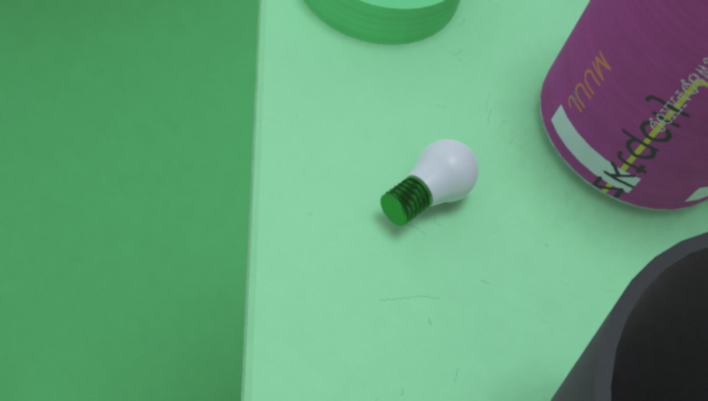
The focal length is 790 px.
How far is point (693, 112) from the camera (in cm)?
22.8
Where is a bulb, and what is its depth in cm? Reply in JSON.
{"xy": [432, 181], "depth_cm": 24.6}
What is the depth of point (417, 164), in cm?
25.2
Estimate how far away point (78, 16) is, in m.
1.338
